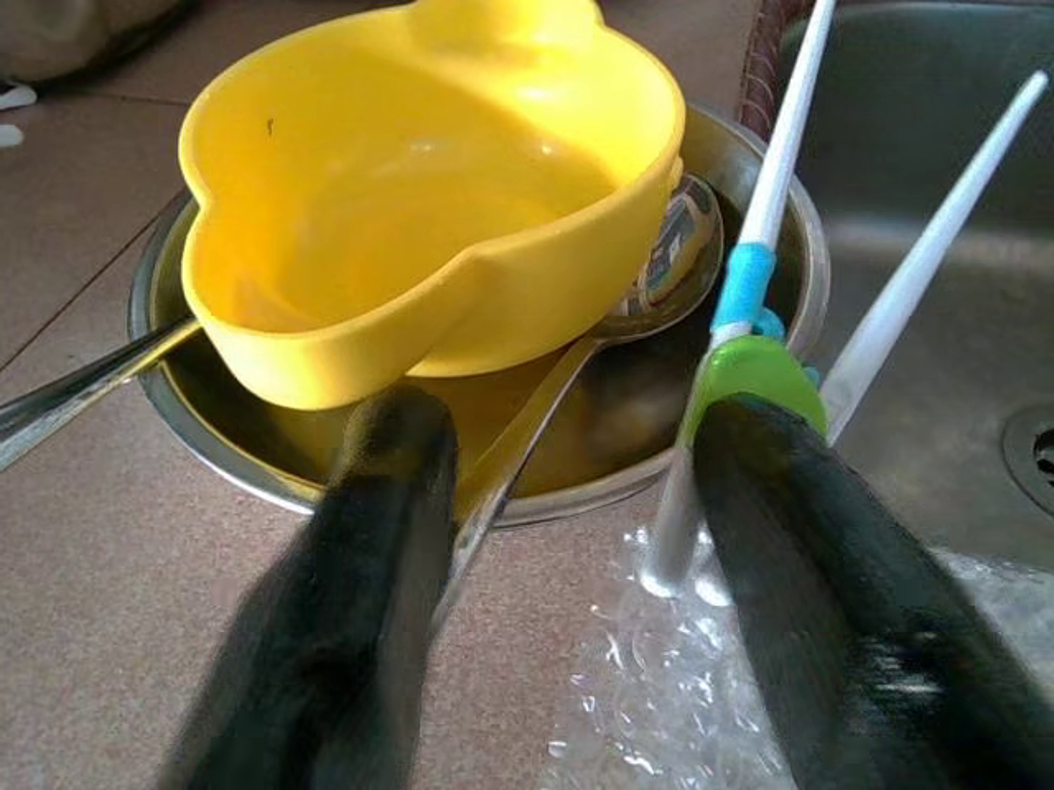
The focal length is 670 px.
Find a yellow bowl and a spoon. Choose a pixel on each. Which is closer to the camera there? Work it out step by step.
Yellow bowl: pixel (430, 181), depth ≈ 21.2 cm
Spoon: pixel (676, 283), depth ≈ 18.2 cm
Comparison: 18.2 < 21.2
Answer: spoon
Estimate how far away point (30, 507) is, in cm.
16.2
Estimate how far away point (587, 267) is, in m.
0.134
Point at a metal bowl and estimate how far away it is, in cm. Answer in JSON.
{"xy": [601, 451], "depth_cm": 15.5}
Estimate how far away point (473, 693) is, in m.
0.131
